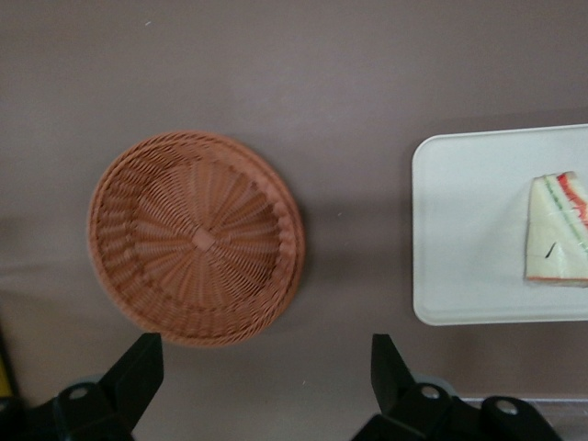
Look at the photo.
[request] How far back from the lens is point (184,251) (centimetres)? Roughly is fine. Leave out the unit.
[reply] 51
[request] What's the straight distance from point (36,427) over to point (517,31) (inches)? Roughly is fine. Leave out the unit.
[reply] 22
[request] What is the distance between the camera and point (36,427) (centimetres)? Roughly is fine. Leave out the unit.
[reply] 10
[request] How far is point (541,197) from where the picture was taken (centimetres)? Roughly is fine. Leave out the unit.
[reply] 46
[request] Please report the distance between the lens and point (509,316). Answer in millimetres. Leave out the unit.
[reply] 505
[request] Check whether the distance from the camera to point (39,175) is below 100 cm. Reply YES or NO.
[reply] YES
